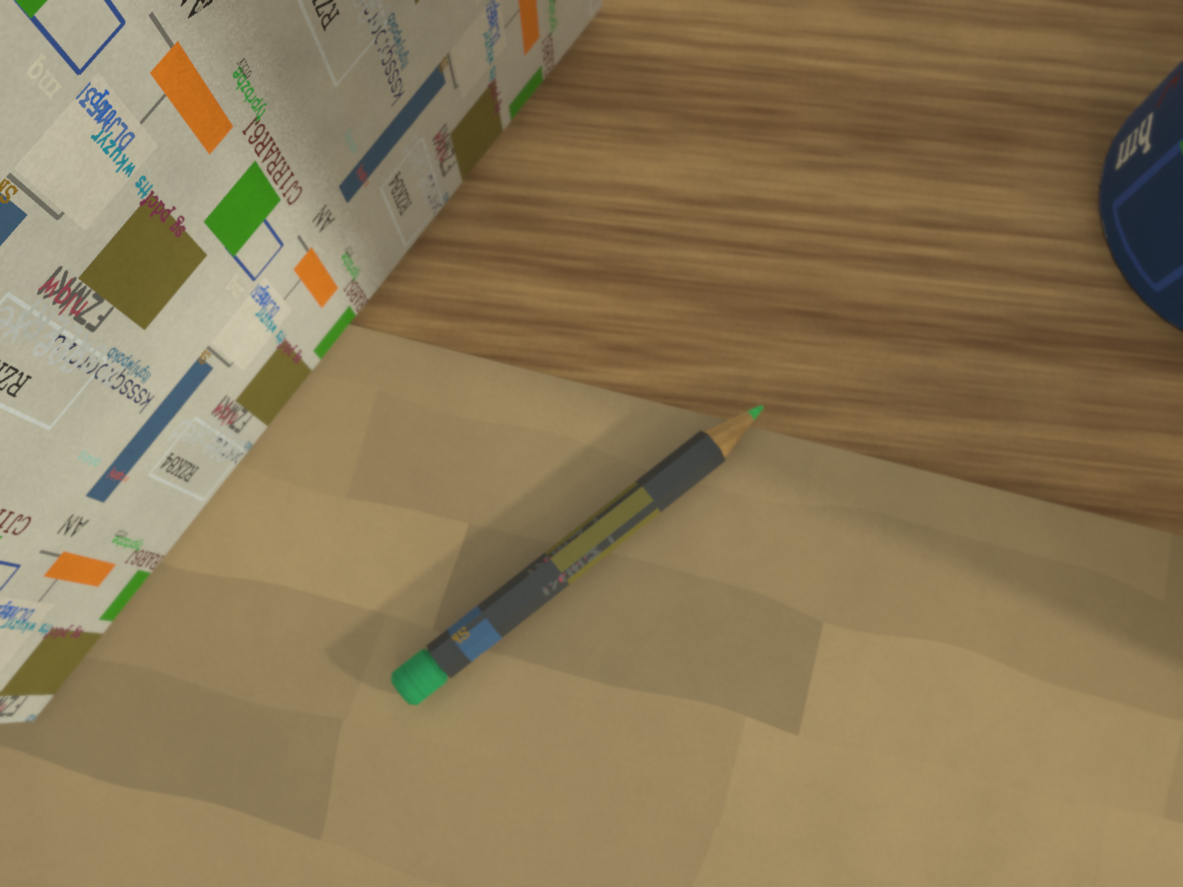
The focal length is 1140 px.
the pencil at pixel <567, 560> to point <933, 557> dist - 76 mm.
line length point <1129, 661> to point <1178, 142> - 102 mm.
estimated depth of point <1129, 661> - 232 mm.
